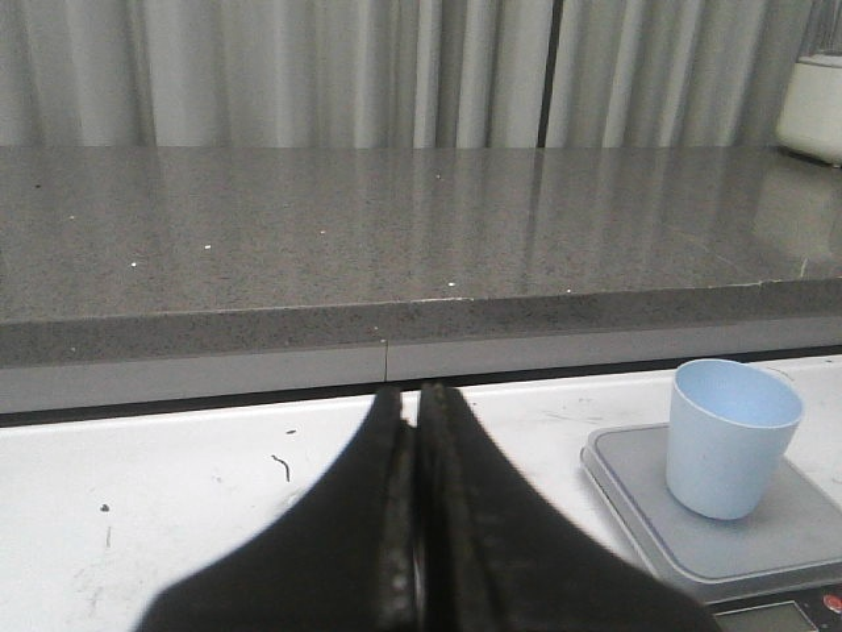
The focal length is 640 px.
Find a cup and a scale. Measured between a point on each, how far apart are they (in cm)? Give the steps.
Cup: at (732, 470), depth ≈ 39.7 cm
Scale: at (765, 569), depth ≈ 38.9 cm
Offset across the image ≈ 5.9 cm
Depth offset = 39.7 − 38.9 = 0.8 cm
Distance = √(offset across the image² + depth offset²) = √(5.9² + 0.8²) = 6.0 cm
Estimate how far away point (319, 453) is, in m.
0.525
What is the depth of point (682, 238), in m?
0.752
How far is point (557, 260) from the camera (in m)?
0.675
